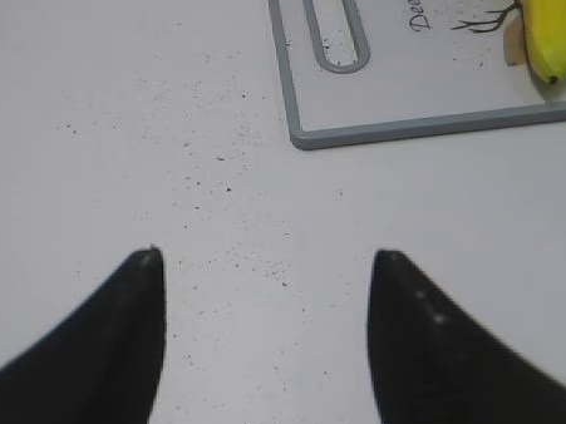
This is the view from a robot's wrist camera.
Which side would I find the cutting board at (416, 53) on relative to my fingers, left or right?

Right.

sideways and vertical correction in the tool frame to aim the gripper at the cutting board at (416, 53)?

Right: 11.2 centimeters, down: 3.1 centimeters.

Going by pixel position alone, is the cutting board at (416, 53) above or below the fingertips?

Above.

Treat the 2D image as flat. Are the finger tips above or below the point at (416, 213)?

Below.

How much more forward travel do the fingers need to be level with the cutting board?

34.0 centimeters.

